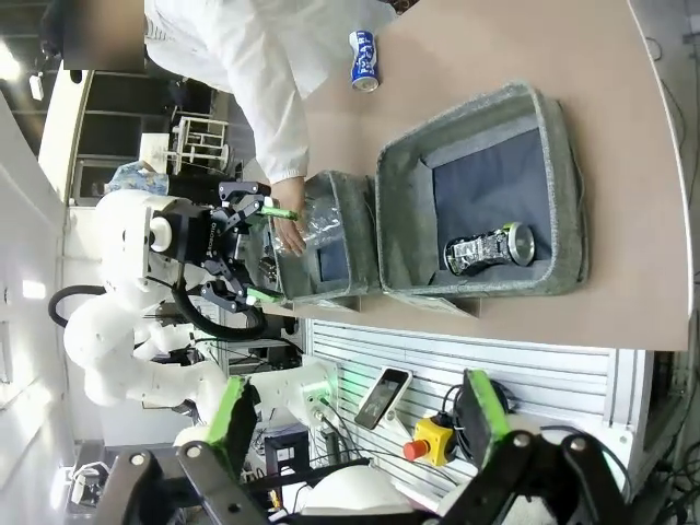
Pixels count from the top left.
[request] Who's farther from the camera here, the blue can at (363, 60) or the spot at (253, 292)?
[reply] blue can at (363, 60)
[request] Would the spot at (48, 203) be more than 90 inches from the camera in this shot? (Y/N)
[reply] Y
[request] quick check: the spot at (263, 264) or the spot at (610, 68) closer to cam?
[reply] spot at (610, 68)
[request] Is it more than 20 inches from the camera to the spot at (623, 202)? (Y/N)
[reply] N
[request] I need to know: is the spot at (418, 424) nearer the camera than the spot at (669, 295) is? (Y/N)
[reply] N
